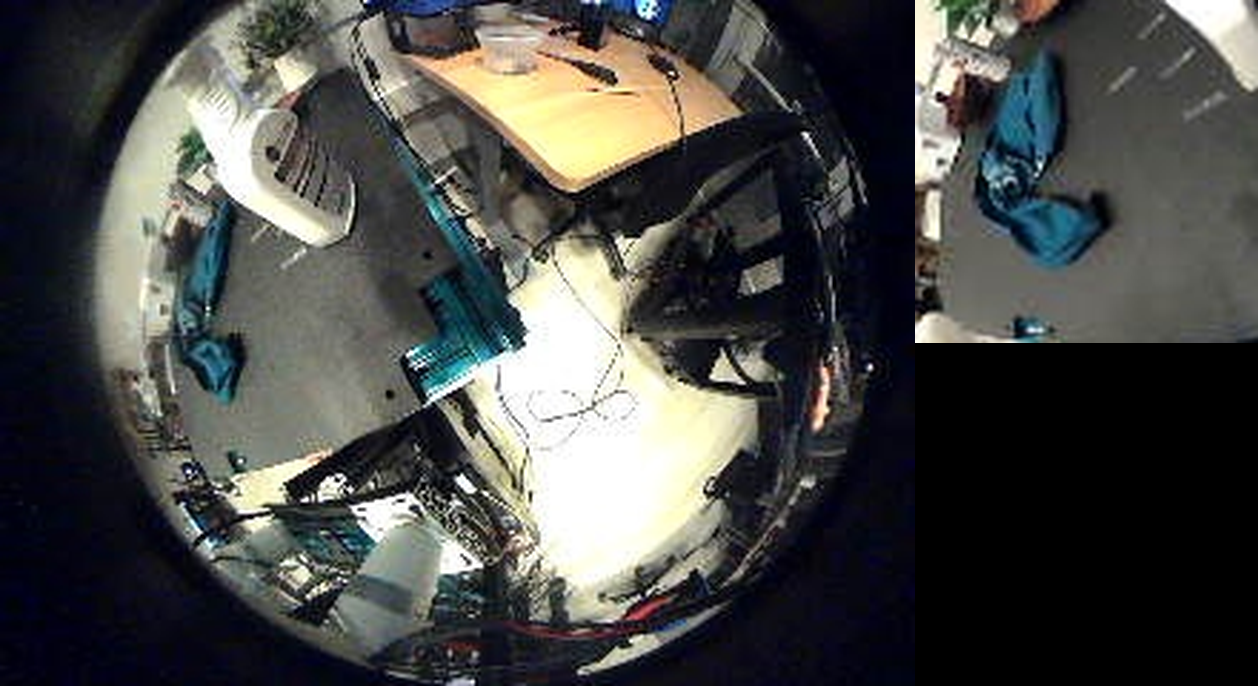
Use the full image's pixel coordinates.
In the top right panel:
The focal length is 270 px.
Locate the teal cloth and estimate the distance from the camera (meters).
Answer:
[1029,164], 0.458 meters

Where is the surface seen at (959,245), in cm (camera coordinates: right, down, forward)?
(-37.3, 23.5, 73.8)

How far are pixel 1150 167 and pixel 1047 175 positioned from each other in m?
0.202

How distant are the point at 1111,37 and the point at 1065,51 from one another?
12.0cm

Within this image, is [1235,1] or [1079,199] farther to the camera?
[1079,199]

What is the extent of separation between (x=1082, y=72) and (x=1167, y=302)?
344mm

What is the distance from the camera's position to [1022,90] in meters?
0.545

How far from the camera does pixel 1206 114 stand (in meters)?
0.266

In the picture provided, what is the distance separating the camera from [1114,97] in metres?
0.365

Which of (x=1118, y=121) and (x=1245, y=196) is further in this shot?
(x=1118, y=121)

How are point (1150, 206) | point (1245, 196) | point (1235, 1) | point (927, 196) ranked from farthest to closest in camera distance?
point (927, 196) → point (1150, 206) → point (1245, 196) → point (1235, 1)

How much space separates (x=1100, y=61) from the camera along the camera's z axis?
0.397 metres

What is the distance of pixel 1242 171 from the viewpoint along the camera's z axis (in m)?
0.234

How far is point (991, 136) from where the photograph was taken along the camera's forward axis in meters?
0.616

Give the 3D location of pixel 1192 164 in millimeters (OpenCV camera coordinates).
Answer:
(108, -6, 273)

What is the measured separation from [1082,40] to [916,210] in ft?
5.166

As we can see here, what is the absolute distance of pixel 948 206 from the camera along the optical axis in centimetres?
87.8

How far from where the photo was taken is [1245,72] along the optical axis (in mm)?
187
